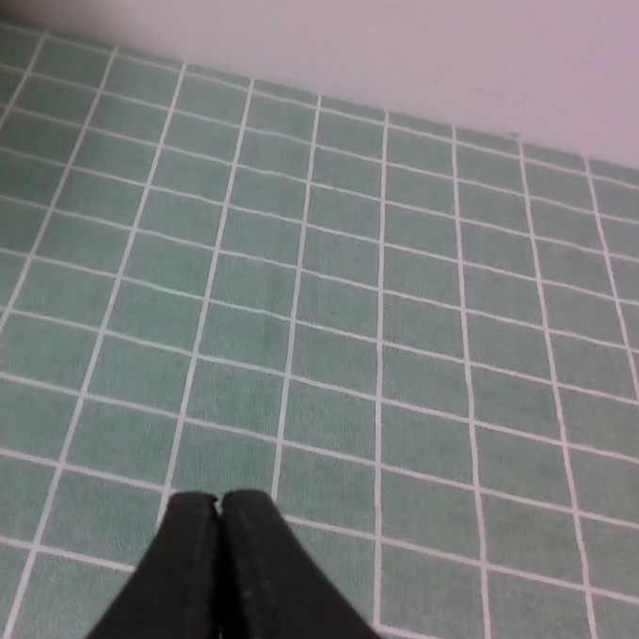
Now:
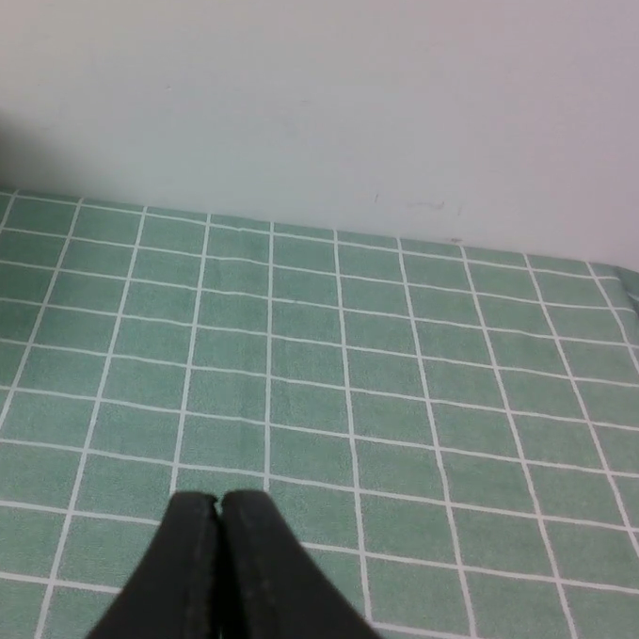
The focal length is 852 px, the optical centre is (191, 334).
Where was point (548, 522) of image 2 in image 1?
[572, 451]
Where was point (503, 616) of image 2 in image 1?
[515, 543]
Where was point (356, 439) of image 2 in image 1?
[383, 345]
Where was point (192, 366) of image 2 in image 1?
[220, 250]
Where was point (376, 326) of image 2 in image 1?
[419, 223]
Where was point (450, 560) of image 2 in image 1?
[467, 480]
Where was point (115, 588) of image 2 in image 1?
[124, 478]
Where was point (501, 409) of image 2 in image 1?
[538, 327]
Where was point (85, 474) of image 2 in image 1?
[100, 356]
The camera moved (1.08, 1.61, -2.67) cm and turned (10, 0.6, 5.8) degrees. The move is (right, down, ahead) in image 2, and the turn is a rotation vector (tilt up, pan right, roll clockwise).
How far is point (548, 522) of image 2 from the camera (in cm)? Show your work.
In image 1: (572, 451)
Lens distortion: small
With the camera's turn undone = (572, 451) rotated by (-10, -0.6, -5.8) degrees = (593, 566)
Disparity in x = 593 - 548 = 45 px
Pixels from centre = 593 - 191 = 402 px
Depth = (focal length · move right - pixels from centre · move ahead) / disparity = (852 · 1.08 - 402 · (-2.67)) / 45 = (920.16 - (-1073.34)) / 45 = 1993.5 / 45 = 44.3 cm
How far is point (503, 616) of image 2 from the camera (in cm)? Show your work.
In image 1: (515, 543)
Lens distortion: small
With the camera's turn undone = (515, 543) rotated by (-10, -0.6, -5.8) degrees = (551, 672)
Disparity in y = 672 - 616 = 56 px
Pixels from centre = 672 - 334 = 338 px
Depth = (focal length · move down - pixels from centre · move ahead) / disparity = (852 · 1.61 - 338 · (-2.67)) / 56 = (1371.72 - (-902.46)) / 56 = 2274.18 / 56 = 40.6 cm
